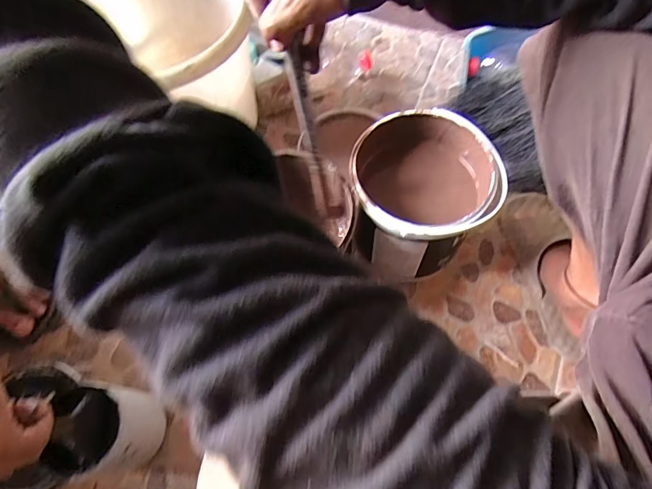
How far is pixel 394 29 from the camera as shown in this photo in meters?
0.881

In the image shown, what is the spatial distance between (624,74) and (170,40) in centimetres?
73.2

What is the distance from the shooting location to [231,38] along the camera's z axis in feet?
1.658

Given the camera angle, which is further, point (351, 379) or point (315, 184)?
point (315, 184)

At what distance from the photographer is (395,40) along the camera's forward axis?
2.972 ft

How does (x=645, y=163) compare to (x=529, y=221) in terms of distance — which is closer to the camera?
(x=645, y=163)

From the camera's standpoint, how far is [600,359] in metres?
0.291

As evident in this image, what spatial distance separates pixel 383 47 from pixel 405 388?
92.9 cm

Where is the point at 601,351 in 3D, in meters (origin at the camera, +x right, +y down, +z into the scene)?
(0.193, 0.075, 0.293)

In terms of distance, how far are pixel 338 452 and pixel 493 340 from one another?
0.577 m

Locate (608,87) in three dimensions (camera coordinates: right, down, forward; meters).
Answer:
(0.209, -0.116, 0.309)

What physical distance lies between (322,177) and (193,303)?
1.413ft

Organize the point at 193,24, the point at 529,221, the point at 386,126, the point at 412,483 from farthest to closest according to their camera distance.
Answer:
the point at 193,24 > the point at 529,221 > the point at 386,126 > the point at 412,483

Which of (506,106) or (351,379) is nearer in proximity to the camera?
(351,379)

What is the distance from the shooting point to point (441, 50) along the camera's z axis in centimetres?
88.4

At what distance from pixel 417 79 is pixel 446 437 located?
87.2cm

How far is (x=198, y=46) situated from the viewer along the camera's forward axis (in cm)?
78.3

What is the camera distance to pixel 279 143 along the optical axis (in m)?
0.815

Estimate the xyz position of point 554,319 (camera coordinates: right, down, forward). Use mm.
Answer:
(333, 110, 608)

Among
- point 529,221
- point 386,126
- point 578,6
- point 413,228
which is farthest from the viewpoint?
point 529,221

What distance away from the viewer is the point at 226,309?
104mm

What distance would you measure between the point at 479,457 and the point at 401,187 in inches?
19.78

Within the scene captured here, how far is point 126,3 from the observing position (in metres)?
0.703
